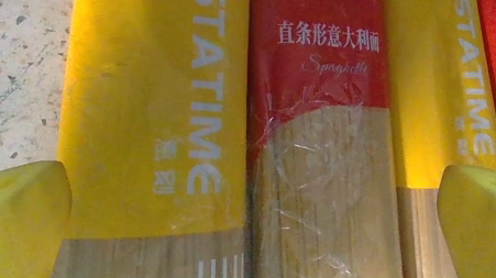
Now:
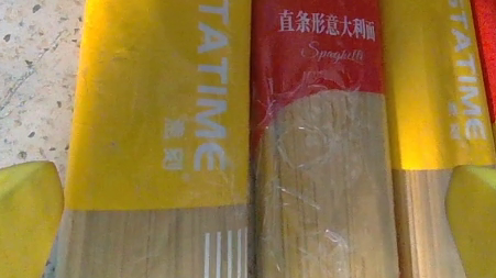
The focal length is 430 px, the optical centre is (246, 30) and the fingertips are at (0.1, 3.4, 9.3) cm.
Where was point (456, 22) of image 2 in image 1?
[464, 31]
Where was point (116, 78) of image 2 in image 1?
[103, 95]
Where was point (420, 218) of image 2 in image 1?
[426, 239]
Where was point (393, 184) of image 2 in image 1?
[397, 203]
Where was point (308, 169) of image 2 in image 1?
[309, 190]
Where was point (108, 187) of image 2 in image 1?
[94, 213]
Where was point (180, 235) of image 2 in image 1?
[171, 264]
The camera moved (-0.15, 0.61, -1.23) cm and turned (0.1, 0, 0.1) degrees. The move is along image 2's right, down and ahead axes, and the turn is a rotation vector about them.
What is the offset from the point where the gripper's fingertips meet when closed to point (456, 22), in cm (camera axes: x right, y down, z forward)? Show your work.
Same point in image 1: (464, 31)
Lens distortion: small
With the camera's turn undone = (464, 31) rotated by (-0.1, 0, -0.1) degrees = (464, 31)
Disparity in y = 31 - 22 = 9 px, too small to triangulate
Depth ~ 27.4 cm
Right of the camera ~ 13.6 cm
Down from the camera ~ -0.5 cm
Offset = (right, down, depth) - fingertips = (13.6, -0.5, 27.4) - (0.1, 3.4, 9.3) = (13.5, -3.9, 18.1) cm
Between the fingers? no
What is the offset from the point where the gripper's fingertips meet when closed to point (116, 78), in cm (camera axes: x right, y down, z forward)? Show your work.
Same point in image 1: (103, 95)
Lens distortion: small
With the camera's turn undone = (103, 95) rotated by (-0.1, 0, -0.1) degrees = (103, 96)
Disparity in y = 96 - 78 = 18 px
Pixels from centre = 96 - 30 = 66 px
Depth = (focal length * move down - pixels from centre * move ahead) / disparity = (430 * 0.61 - 66 * (-1.23)) / 18 = (262.3 - (-81.18)) / 18 = 343.48 / 18 = 19.1 cm
Right of the camera = (x - centre x) * depth / focal length = (116 - 246) * 19.1 / 430 = -5.8 cm
Down from the camera = (y - centre y) * depth / focal length = (78 - 30) * 19.1 / 430 = 2.1 cm
Offset = (right, down, depth) - fingertips = (-5.8, 2.1, 19.1) - (0.1, 3.4, 9.3) = (-5.9, -1.3, 9.8) cm
Between the fingers? no
